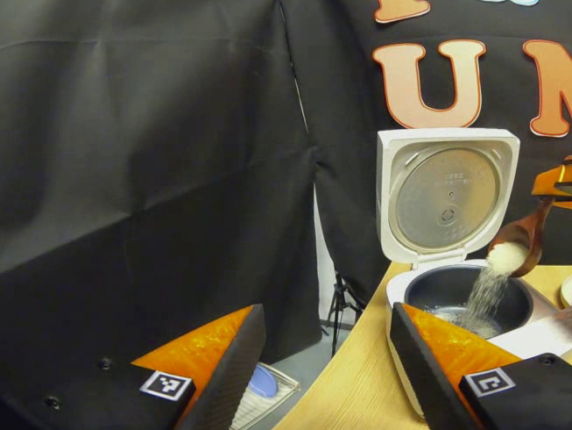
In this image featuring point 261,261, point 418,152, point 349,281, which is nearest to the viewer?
point 418,152

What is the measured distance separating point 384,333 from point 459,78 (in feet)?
2.438

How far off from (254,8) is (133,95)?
1.841 ft

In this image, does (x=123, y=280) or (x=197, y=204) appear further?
(x=197, y=204)

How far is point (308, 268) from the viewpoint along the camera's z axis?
1.095 meters

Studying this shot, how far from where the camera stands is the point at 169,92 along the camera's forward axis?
51.8 cm

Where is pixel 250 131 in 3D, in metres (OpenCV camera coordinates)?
(-0.103, -0.257, 0.730)

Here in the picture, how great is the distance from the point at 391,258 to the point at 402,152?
0.208 metres

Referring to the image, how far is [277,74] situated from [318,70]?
0.148 m

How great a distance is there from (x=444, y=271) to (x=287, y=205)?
0.555m

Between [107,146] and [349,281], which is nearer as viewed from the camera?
[107,146]

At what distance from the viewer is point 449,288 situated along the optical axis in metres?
0.432

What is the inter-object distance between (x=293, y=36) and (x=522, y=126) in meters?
0.815

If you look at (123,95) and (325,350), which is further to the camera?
(325,350)

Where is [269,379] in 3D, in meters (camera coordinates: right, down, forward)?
(-0.090, 0.742, 0.940)

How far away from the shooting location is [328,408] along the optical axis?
13.15 inches

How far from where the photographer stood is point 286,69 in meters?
0.826

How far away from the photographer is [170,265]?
1.912 ft

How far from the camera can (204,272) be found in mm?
658

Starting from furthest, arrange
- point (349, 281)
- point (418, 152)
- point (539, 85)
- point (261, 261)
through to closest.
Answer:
point (349, 281) → point (261, 261) → point (539, 85) → point (418, 152)

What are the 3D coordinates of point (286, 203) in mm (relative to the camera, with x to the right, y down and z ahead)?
(0, -42, 882)

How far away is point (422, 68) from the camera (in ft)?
2.053

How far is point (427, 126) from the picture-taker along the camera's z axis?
2.257ft
